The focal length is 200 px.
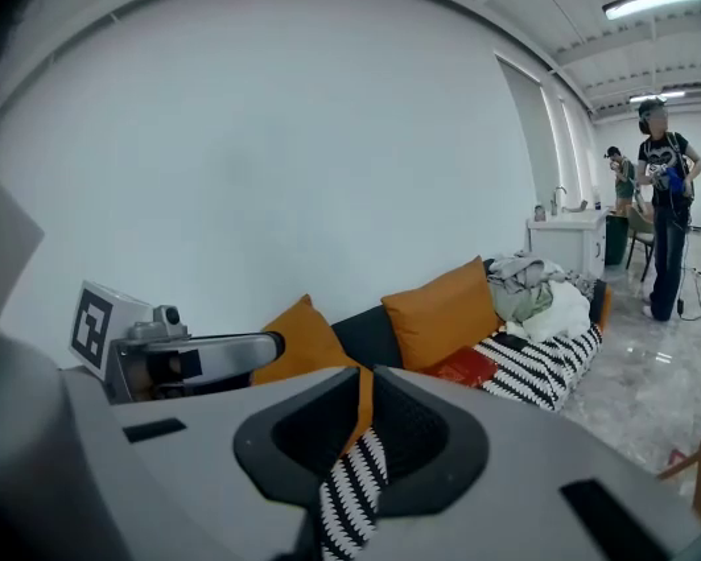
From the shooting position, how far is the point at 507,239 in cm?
108.3

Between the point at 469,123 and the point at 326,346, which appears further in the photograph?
the point at 469,123

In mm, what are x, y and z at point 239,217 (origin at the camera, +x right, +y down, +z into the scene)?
(-424, -234, 695)

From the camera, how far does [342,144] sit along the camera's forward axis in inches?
29.01

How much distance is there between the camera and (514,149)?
991mm

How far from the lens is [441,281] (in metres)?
0.778

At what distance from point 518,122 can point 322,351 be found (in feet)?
6.743

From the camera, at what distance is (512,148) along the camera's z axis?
0.986 m

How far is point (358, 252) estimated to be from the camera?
83.8 cm

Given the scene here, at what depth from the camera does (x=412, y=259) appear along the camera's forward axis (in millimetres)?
910

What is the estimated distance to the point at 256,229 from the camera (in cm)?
72.0

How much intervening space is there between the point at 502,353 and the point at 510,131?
1.525 m

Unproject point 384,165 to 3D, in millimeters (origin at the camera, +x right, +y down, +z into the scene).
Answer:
(145, -511, 797)

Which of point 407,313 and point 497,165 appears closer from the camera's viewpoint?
point 407,313

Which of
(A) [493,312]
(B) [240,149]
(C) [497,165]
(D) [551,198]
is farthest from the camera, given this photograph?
(D) [551,198]

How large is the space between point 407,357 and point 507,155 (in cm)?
146.7

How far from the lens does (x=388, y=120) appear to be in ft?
2.493

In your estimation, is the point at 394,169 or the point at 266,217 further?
the point at 394,169

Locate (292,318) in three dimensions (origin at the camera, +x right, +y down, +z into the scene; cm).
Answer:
(-21.4, 14.1, 72.5)

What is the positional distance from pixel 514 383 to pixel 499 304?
0.419 m

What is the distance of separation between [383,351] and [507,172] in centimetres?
139.5

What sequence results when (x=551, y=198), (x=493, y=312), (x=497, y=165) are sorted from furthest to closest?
(x=551, y=198) → (x=497, y=165) → (x=493, y=312)

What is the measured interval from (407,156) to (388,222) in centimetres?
34.0
